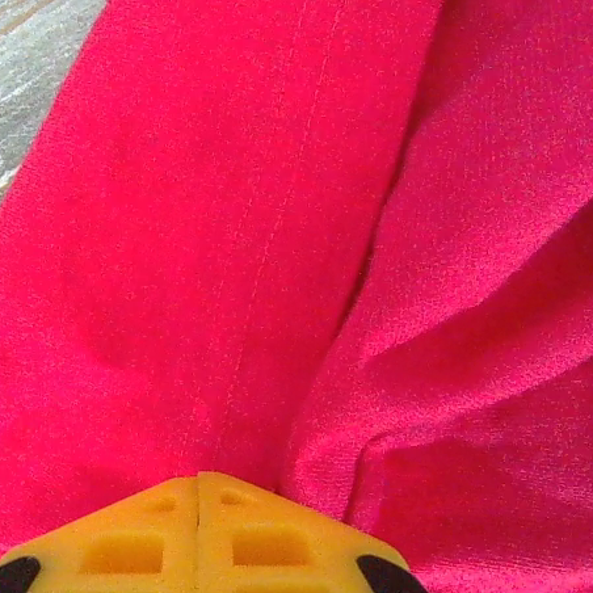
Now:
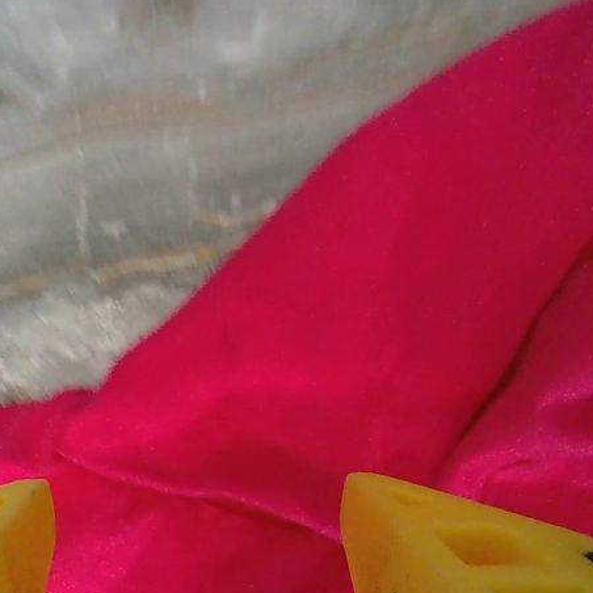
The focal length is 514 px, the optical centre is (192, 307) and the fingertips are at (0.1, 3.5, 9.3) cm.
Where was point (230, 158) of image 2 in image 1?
out of view
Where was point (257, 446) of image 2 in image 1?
[76, 470]
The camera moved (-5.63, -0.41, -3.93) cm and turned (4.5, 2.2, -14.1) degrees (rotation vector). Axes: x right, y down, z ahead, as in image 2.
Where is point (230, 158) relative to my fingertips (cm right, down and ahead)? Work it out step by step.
Match in image 1: out of view, so can't triangulate
Depth by eye ≈ 16.3 cm
Right of the camera = (x − centre x) × depth ÷ focal length = (230 − 192) × 16.3 ÷ 514 = 1.2 cm
Down from the camera = (y − centre y) × depth ÷ focal length = (158 − 307) × 16.3 ÷ 514 = -4.7 cm
Offset = (right, down, depth) − fingertips = (1.2, -4.7, 16.3) − (0.1, 3.5, 9.3) = (1.1, -8.2, 7.0) cm
Would the fingertips close on that exact spot? no
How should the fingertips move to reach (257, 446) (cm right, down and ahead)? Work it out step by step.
Match in image 1: (76, 470)
Lens distortion: small
With the camera's turn undone = (76, 470) rotated by (-4.5, -2.2, 14.1) degrees = (9, 480)
Shift in x = 9 − 257 = -248 px
Pixels from centre = 9 − 192 = -183 px
Depth = (focal length × move right − pixels from centre × move ahead) ÷ shift = (514 × (-5.63) − (-183) × (-3.93)) ÷ (-248) = (-2893.82 − 719.19) ÷ (-248) = -3613.01 ÷ (-248) = 14.6 cm
Right of the camera = (x − centre x) × depth ÷ focal length = (257 − 192) × 14.6 ÷ 514 = 1.8 cm
Down from the camera = (y − centre y) × depth ÷ focal length = (446 − 307) × 14.6 ÷ 514 = 3.9 cm
Offset = (right, down, depth) − fingertips = (1.8, 3.9, 14.6) − (0.1, 3.5, 9.3) = (1.7, 0.4, 5.3) cm
Would the fingertips close on that exact spot? no
